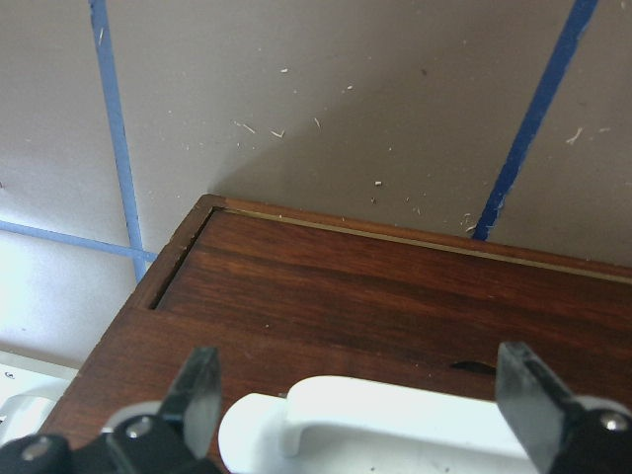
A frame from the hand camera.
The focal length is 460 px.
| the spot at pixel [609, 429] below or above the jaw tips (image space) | Below. |
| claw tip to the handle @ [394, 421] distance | 36 mm. |
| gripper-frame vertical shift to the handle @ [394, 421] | 32 mm down. |
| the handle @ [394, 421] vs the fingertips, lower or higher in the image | Lower. |
